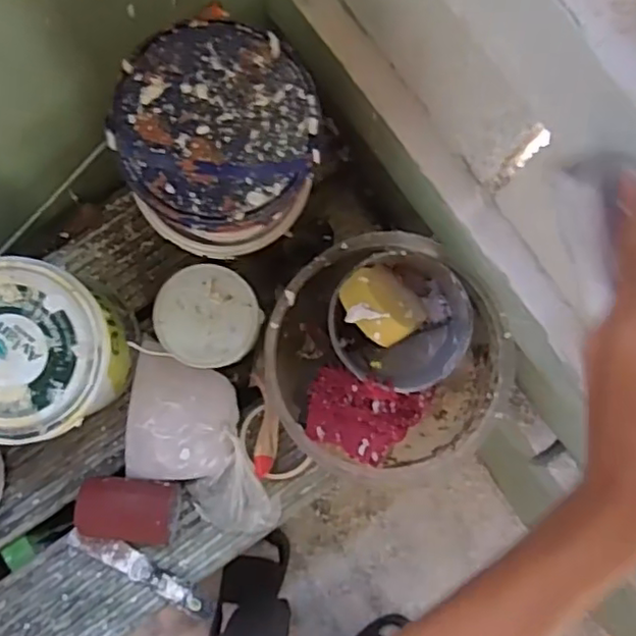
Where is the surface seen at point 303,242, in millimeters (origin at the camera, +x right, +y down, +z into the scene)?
(-17, -89, 773)

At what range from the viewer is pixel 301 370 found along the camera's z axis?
0.827m

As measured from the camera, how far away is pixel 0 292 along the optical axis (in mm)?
636

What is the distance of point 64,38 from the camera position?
0.563m

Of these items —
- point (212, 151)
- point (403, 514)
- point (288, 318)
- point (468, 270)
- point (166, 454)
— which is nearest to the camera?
point (212, 151)

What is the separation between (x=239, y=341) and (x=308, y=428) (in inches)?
5.07

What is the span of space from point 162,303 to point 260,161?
244 millimetres

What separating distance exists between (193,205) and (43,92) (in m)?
0.241

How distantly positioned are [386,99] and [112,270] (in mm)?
422

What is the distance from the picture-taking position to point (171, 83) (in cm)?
48.0

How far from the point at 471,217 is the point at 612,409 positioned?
0.314 metres

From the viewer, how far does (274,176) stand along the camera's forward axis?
490 mm

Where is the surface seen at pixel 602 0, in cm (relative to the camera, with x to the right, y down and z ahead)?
(14.0, -15.6, 32.3)

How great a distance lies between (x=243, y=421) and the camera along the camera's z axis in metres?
0.807

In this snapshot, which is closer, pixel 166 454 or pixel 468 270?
pixel 468 270

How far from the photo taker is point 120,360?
73.1 centimetres

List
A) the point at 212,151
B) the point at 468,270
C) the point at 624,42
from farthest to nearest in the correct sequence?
the point at 468,270 > the point at 212,151 > the point at 624,42

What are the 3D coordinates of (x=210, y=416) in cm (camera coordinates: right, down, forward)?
(-12.2, 11.2, 74.8)

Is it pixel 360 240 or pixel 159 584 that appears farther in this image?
pixel 159 584

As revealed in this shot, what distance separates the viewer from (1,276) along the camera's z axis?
635 millimetres

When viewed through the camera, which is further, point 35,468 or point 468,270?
point 35,468

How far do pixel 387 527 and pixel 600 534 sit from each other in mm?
1080

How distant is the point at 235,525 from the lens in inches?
30.73
